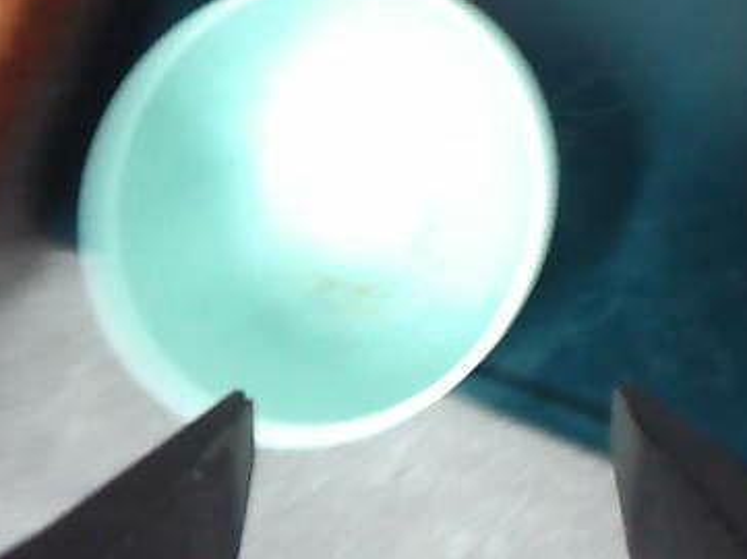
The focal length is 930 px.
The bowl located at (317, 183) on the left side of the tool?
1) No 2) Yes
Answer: 2
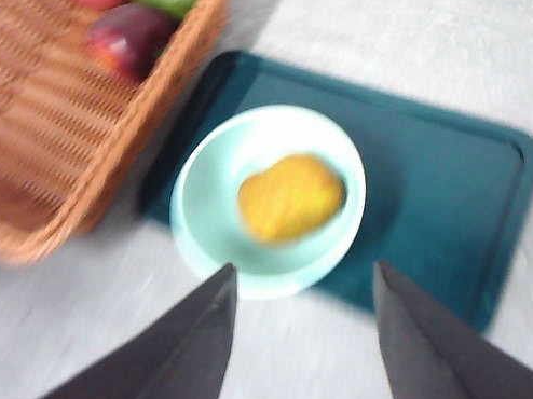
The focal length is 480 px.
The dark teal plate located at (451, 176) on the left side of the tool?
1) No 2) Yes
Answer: 1
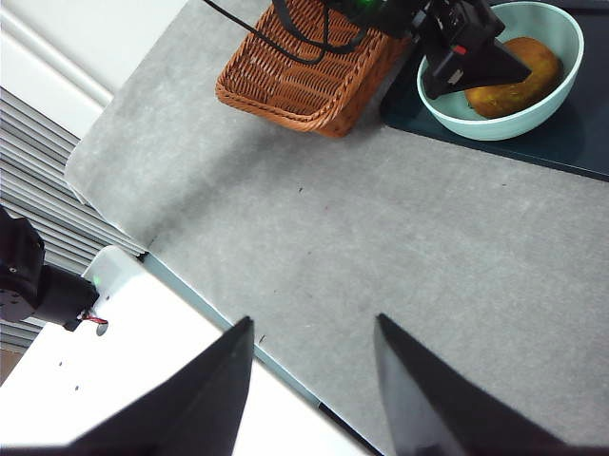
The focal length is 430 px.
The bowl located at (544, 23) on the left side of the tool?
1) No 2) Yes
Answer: 1
